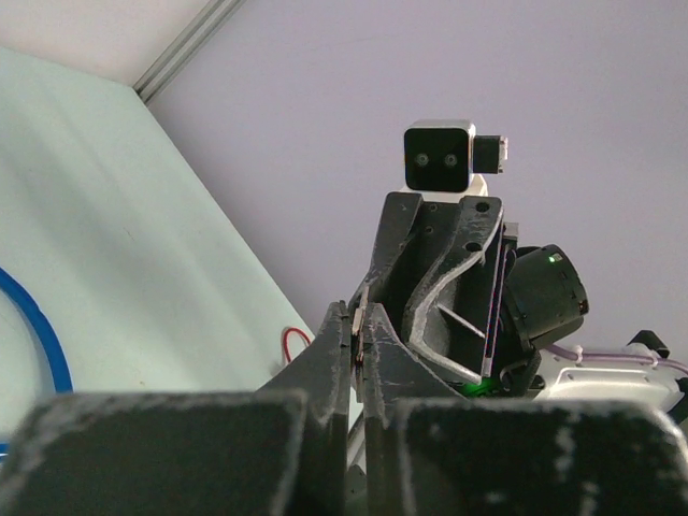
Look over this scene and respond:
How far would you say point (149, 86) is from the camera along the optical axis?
879mm

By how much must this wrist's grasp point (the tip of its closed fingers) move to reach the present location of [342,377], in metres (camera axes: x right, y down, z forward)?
(-0.006, 0.004, -0.060)

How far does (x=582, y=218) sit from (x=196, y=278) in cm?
58.8

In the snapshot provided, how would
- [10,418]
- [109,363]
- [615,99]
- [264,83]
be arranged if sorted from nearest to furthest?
[10,418] → [109,363] → [615,99] → [264,83]

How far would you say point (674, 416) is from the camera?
16.27 inches

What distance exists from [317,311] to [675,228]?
597mm

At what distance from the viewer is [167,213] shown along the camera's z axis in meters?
0.683

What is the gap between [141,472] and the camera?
0.032m

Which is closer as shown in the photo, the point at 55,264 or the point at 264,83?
the point at 55,264

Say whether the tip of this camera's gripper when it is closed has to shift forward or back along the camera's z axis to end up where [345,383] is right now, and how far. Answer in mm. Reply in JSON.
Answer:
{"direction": "back", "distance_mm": 62}

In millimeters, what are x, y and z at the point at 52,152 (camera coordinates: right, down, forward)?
(-353, -128, 573)

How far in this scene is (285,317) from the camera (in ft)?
2.510

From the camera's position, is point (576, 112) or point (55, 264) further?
point (576, 112)

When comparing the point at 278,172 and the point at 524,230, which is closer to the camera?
the point at 524,230

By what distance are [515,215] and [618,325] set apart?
0.239 m

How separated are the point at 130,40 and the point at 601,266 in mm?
845

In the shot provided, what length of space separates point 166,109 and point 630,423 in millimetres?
977

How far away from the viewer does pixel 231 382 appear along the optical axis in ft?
1.855

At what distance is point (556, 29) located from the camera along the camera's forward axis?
68.9 centimetres

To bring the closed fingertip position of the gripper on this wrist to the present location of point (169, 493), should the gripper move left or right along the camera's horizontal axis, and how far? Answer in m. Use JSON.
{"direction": "left", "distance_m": 0.017}

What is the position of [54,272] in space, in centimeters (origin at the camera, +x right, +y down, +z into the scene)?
(-28.4, 1.4, 46.5)

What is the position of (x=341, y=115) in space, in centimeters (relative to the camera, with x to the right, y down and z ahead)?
(-0.4, -24.6, 79.8)

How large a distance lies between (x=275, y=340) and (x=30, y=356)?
346 millimetres

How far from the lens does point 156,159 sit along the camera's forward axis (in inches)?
29.66

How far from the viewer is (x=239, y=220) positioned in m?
0.874

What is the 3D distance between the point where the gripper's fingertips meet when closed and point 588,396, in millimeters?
329

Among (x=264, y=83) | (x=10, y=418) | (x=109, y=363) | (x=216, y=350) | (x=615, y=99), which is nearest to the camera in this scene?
(x=10, y=418)
